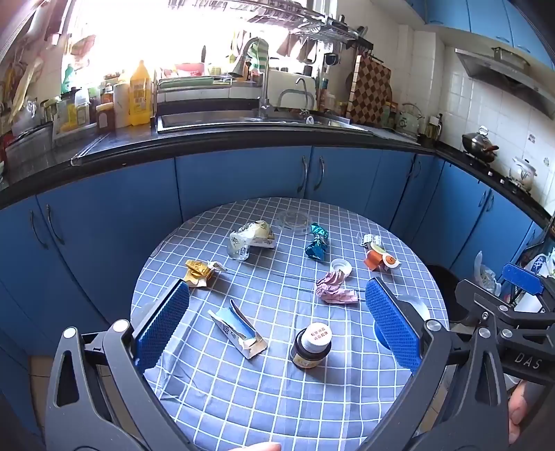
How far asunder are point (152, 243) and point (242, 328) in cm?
35.5

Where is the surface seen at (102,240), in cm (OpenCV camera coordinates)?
(-42.4, 4.4, 39.3)

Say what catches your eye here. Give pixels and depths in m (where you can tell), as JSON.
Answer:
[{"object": "torn blue-white carton", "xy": [239, 330]}, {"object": "crumpled pink wrapper", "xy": [333, 288], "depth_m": 0.318}, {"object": "blue checked cloth", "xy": [243, 399], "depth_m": 0.185}, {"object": "small brown bottle", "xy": [311, 345], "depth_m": 0.197}, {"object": "orange packet", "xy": [380, 258], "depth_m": 0.366}, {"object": "clear bag", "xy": [250, 238]}]

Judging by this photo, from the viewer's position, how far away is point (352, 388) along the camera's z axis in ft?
0.66

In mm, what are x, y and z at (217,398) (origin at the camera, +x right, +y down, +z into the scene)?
(-69, 205, 181)

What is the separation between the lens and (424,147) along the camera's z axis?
977mm

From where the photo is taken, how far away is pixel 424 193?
123.6cm

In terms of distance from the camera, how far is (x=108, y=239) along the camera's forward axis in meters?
0.40

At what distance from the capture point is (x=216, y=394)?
0.18m

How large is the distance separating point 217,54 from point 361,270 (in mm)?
1050

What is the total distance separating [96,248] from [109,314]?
0.871 feet

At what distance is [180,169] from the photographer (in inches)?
17.14

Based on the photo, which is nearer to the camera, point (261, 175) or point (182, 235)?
point (182, 235)

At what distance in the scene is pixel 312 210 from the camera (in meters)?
0.56

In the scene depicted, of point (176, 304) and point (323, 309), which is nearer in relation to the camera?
point (176, 304)

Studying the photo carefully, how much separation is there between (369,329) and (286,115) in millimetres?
997

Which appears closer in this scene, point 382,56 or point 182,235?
point 182,235

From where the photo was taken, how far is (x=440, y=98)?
1224 millimetres
